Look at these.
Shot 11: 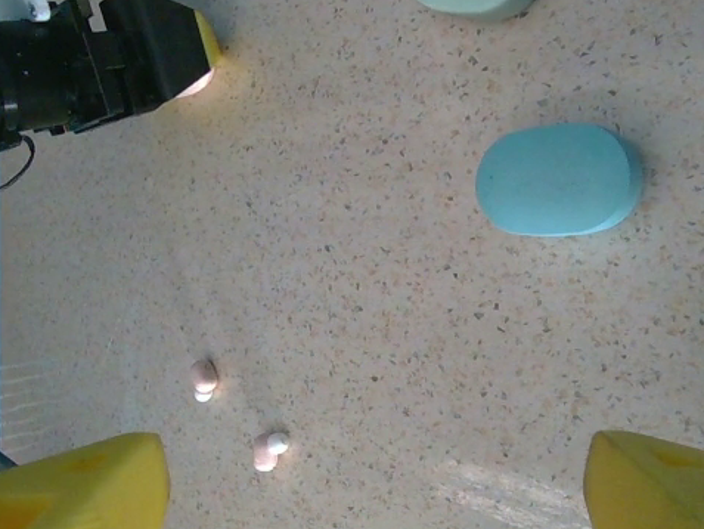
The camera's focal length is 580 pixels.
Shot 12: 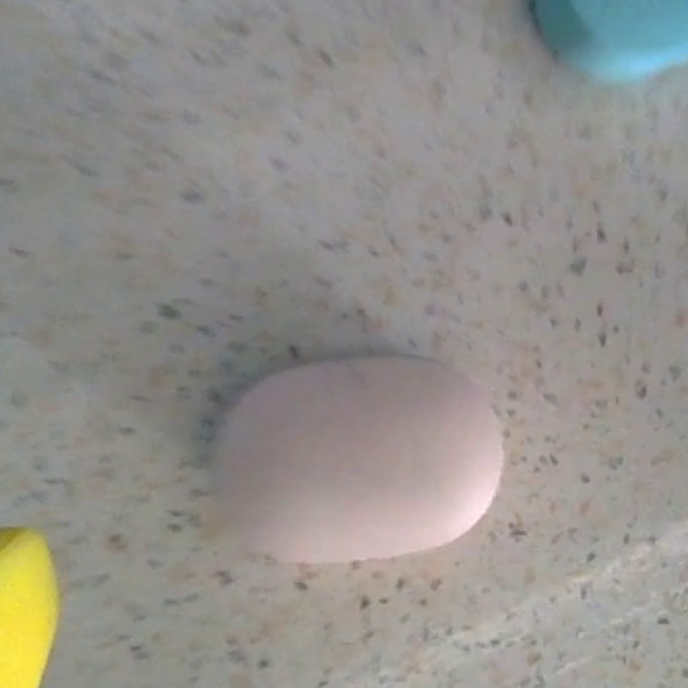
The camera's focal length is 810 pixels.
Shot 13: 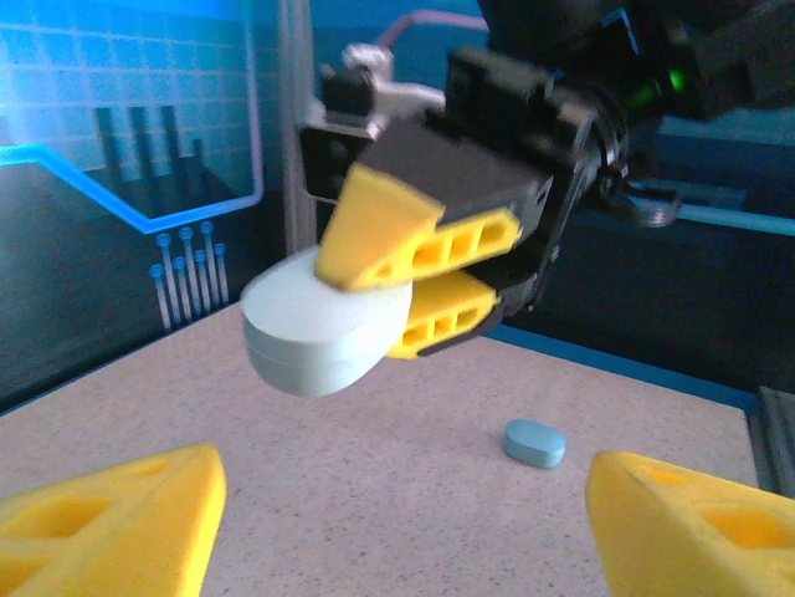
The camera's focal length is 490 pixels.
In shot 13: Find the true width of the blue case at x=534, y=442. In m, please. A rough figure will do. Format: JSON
{"answer_m": 0.06}
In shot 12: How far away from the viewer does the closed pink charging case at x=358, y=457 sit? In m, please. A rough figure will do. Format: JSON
{"answer_m": 0.17}
